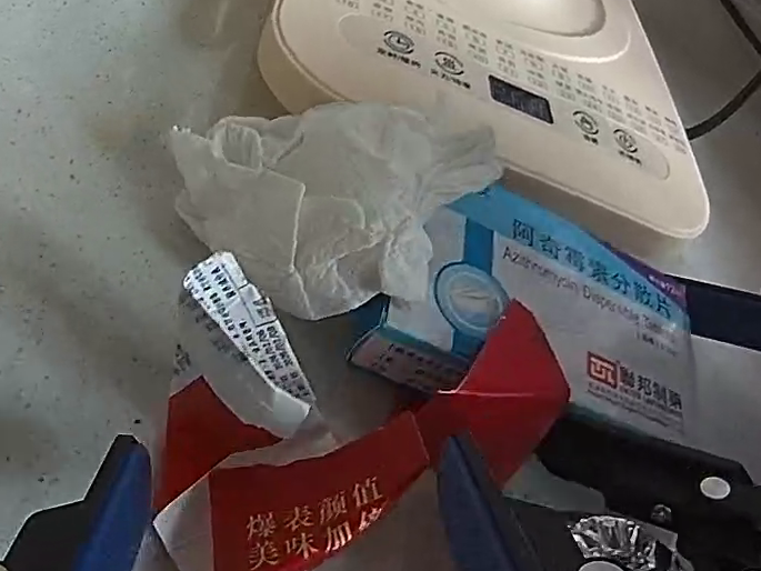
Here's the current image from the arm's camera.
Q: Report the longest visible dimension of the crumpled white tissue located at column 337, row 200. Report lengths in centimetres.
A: ~6.9 cm
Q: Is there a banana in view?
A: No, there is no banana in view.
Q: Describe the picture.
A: A gripper's blue-tipped fingers are near a torn red wrapper, a crumpled white tissue, a blue and white medicine box and a cream-coloured appliance with a control panel.
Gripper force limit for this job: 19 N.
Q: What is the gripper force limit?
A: 19 N
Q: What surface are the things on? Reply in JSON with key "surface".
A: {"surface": "light grey speckled countertop"}
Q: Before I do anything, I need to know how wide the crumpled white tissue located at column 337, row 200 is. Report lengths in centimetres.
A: ~4.9 cm
